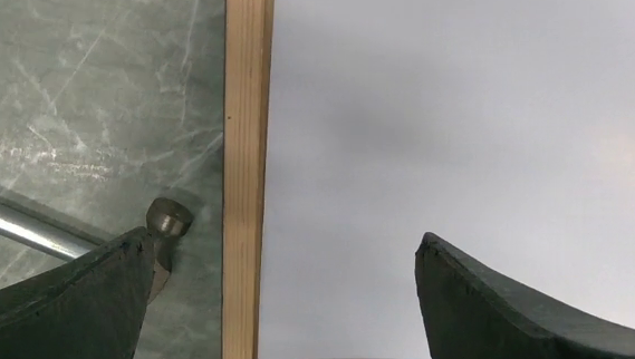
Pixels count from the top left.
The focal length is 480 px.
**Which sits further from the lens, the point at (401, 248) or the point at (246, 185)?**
The point at (401, 248)

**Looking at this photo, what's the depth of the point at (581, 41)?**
Approx. 25.3 centimetres

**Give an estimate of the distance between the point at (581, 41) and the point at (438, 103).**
Approx. 8.4 centimetres

